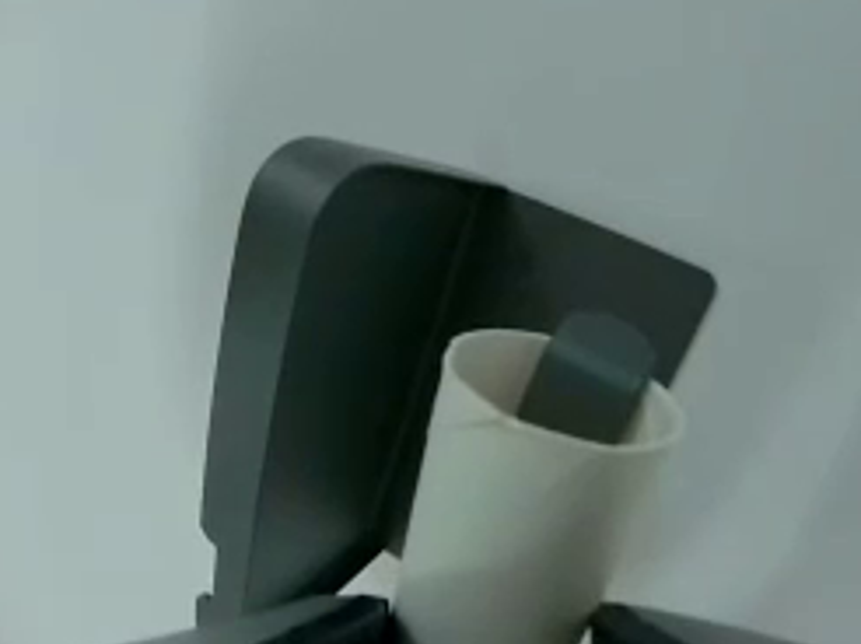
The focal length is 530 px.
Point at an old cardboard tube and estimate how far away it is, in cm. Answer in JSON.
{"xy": [544, 502], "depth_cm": 7.9}
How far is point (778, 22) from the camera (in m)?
0.147
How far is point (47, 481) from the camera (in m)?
0.412
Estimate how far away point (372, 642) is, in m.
0.090
